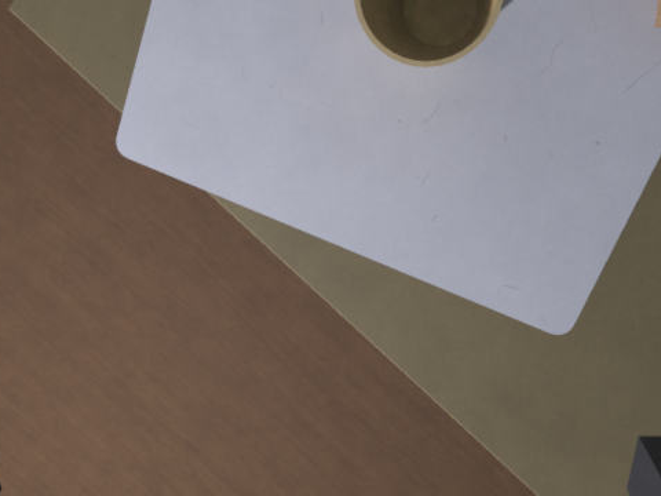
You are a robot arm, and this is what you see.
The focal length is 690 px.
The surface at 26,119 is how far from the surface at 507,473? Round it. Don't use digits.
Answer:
one hundred twelve centimetres
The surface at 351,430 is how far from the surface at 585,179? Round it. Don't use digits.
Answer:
ninety-five centimetres
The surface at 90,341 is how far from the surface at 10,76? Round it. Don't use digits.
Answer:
fifty-three centimetres
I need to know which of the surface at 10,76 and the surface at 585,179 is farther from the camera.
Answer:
the surface at 10,76
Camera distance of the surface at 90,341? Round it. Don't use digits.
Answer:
one hundred thirty-nine centimetres
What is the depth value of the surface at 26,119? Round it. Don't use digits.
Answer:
one hundred thirty centimetres
